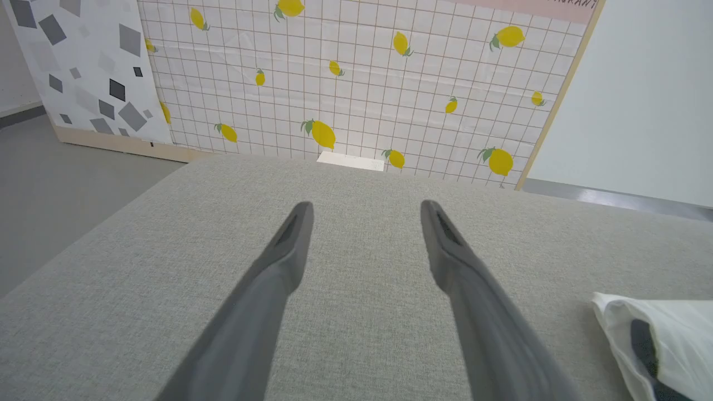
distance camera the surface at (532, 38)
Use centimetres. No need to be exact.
68 centimetres
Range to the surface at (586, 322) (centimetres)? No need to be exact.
21 centimetres
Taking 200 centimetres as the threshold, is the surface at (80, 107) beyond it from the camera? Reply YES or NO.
NO
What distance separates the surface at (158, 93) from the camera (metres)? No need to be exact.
0.89 metres
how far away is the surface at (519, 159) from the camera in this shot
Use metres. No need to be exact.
0.84 metres
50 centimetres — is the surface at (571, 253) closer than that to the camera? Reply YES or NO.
YES
